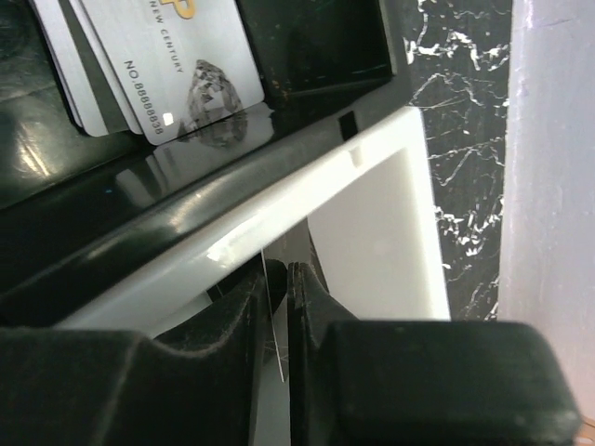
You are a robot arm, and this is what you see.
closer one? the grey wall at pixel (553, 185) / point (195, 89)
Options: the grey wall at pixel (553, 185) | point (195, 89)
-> point (195, 89)
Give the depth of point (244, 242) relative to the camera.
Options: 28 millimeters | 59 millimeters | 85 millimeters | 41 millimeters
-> 85 millimeters
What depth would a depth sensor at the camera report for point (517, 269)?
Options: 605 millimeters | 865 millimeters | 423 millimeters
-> 423 millimeters
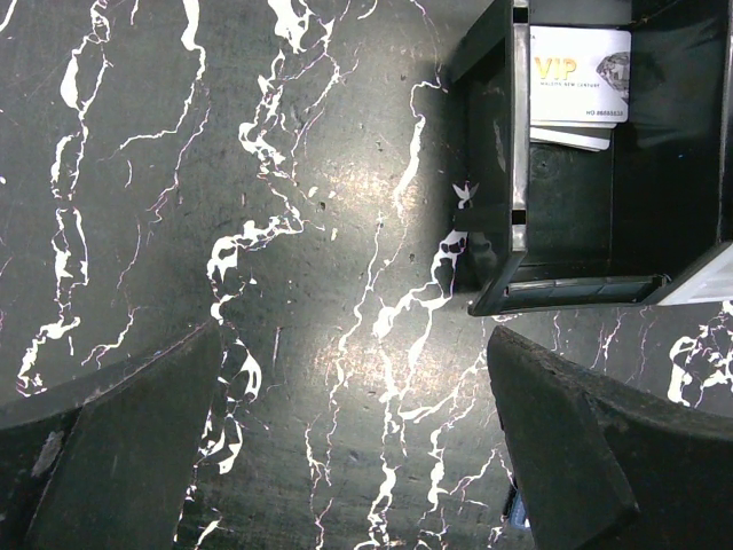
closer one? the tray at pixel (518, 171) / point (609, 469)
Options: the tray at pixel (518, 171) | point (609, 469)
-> point (609, 469)
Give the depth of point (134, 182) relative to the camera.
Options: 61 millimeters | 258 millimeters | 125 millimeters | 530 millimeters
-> 258 millimeters
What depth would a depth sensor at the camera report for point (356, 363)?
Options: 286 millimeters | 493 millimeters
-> 286 millimeters
